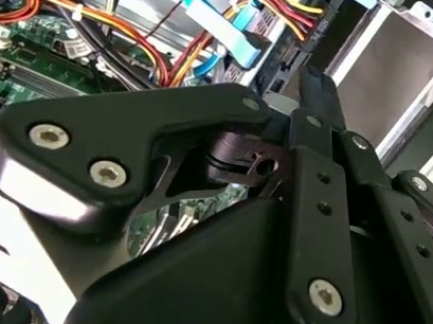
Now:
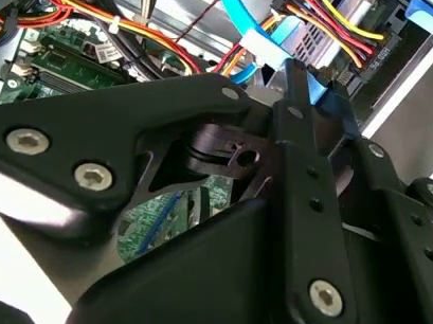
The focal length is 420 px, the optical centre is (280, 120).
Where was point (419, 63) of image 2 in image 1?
[360, 37]
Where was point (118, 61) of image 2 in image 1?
[87, 57]
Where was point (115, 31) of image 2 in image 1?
[79, 18]
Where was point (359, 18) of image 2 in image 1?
out of view
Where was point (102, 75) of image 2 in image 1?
[71, 71]
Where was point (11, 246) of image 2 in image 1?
on the gripper
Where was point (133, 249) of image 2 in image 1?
hidden
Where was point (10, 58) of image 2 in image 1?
out of view
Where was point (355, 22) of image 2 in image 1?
out of view
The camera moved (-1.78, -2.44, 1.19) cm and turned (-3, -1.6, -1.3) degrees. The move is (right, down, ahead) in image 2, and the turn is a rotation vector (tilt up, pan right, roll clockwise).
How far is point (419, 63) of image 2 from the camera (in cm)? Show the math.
Same point in image 1: (360, 37)
Lens distortion: small
Corrected for the turn = (360, 37) rotated by (3, 1.6, 1.3) degrees = (375, 15)
Disparity in y = 15 - 63 = -48 px
Pixels from centre = 15 - 120 = -105 px
Depth = (focal length · move down - pixels from centre · move ahead) / disparity = (420 · (-2.44) - (-105) · 1.19) / (-48) = (-1024.8 - (-124.95)) / (-48) = -899.85 / (-48) = 18.7 cm
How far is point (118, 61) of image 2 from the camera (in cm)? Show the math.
Same point in image 1: (87, 57)
Lens distortion: small
Corrected for the turn = (87, 57) rotated by (3, 1.6, 1.3) degrees = (101, 31)
Disparity in y = 31 - 61 = -30 px
Pixels from centre = 31 - 120 = -89 px
Depth = (focal length · move down - pixels from centre · move ahead) / disparity = (420 · (-2.44) - (-89) · 1.19) / (-30) = (-1024.8 - (-105.91)) / (-30) = -918.89 / (-30) = 30.6 cm
